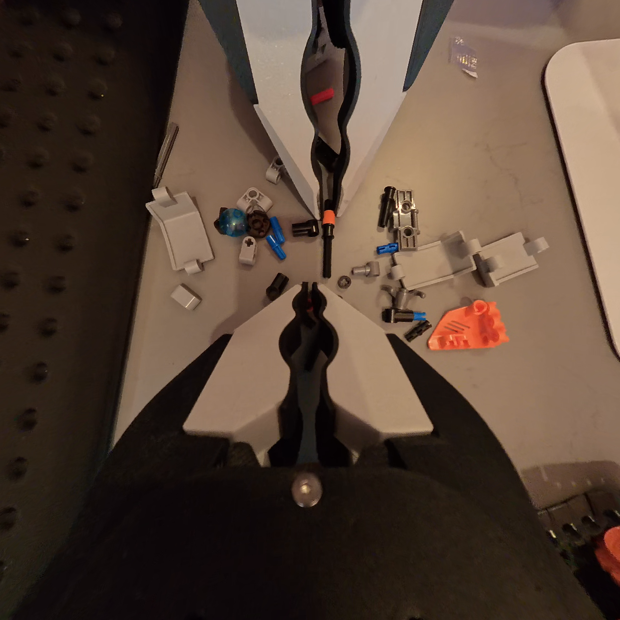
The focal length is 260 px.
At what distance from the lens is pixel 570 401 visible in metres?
0.151

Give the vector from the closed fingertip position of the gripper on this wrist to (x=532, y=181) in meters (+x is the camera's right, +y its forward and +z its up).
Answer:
(0.142, 0.014, 0.067)

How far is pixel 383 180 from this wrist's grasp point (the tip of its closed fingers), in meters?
0.082

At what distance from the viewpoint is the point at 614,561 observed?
0.395 feet

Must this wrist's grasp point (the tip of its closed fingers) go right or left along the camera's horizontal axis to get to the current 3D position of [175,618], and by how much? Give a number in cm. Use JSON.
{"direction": "left", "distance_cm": 1.9}

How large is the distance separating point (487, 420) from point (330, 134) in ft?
0.651

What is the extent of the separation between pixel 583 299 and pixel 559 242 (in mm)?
38

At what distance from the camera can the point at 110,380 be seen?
137 millimetres

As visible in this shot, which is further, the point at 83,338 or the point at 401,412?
the point at 83,338

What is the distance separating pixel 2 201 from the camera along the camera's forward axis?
0.135 metres

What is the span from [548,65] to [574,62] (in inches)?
0.72

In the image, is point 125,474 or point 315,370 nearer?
point 125,474

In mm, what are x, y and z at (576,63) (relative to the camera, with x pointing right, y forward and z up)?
(179, 174, 165)

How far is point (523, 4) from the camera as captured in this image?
183mm

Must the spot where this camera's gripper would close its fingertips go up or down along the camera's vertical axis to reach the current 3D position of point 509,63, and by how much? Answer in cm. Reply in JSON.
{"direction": "up", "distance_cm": 15.3}

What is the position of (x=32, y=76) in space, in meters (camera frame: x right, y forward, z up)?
(-0.154, 0.144, 0.129)

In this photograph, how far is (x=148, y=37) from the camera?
0.506ft

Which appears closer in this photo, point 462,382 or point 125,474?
point 125,474

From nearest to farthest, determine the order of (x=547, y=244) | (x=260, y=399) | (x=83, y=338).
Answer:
(x=260, y=399), (x=83, y=338), (x=547, y=244)

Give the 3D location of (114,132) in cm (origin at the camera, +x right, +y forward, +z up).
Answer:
(-10.8, 14.3, 9.8)

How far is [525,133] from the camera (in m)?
0.171

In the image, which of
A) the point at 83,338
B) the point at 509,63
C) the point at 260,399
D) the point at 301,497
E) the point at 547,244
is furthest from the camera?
the point at 509,63

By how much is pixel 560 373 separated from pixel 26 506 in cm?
28.3

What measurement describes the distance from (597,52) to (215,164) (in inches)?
10.49

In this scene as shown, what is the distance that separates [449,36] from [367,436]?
26.0cm

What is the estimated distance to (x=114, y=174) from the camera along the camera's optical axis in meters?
0.141

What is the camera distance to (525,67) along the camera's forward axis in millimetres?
177
